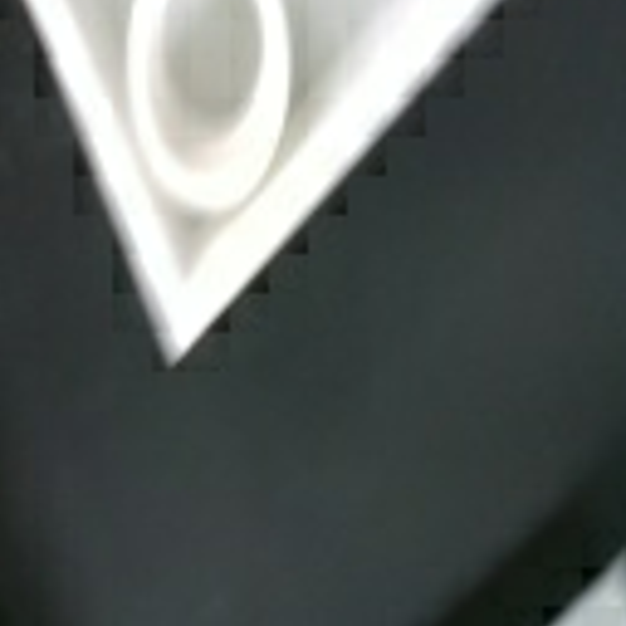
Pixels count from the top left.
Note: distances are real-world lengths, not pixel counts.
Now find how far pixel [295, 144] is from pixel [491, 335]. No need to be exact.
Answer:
Around 7cm, point to point.
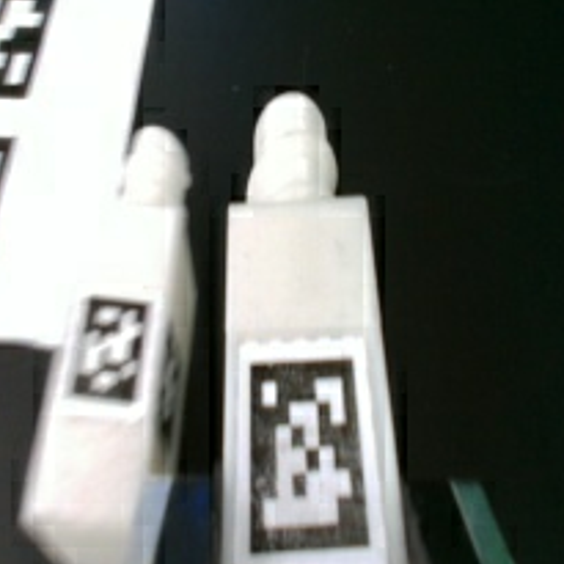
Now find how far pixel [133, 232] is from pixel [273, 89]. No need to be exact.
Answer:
Around 9cm, point to point.
